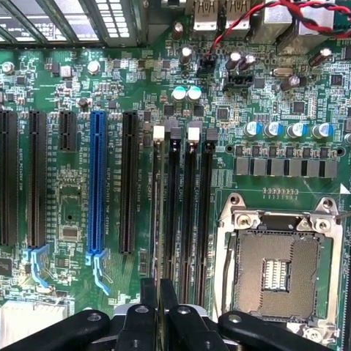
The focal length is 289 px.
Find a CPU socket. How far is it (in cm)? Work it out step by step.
Pixel: (278, 270)
Edges: (215, 254), (341, 264)
Span in pixels = sqrt((341 - 215)**2 + (264 - 254)**2) = 126 px
Actual span ~ 7.8 cm
Distance = focal length * actual span / span in pixels = 289 * 7.8 / 126 = 17.9 cm
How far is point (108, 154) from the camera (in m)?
0.19
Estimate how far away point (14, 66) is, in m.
0.19
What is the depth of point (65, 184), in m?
0.20
